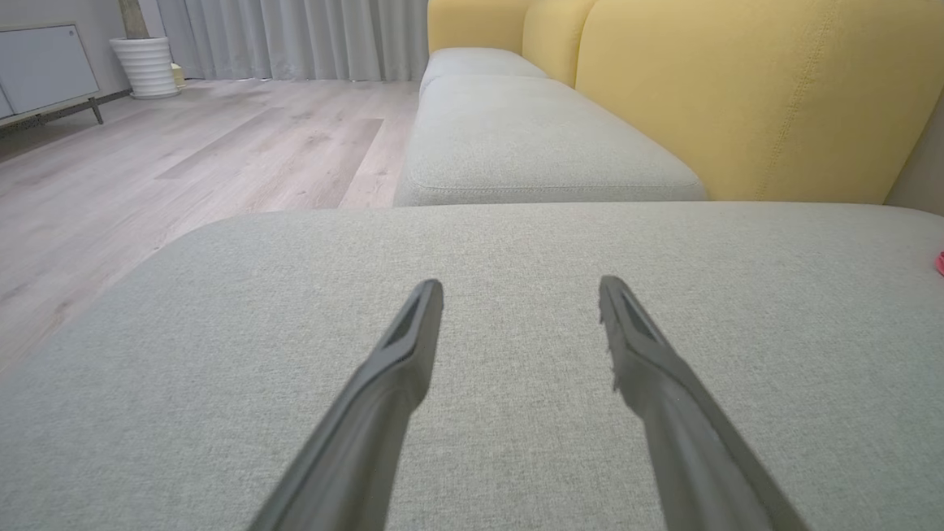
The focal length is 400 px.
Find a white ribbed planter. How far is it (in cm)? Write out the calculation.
Location: (145, 54)
Endpoints: (125, 71), (170, 61)
Span in the image = √((170 - 125)² + (71 - 61)²) = 46 px
True span ≈ 27.6 cm
Depth = focal length · true span / span in the image = 400 · 27.6 / 46 = 240.0 cm
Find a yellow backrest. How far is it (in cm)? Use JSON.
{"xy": [772, 72], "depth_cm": 62.6}
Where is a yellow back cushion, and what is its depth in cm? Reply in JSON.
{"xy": [556, 15], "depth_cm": 179.8}
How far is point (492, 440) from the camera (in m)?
0.219
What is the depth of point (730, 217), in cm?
47.5
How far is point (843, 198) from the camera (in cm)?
68.9
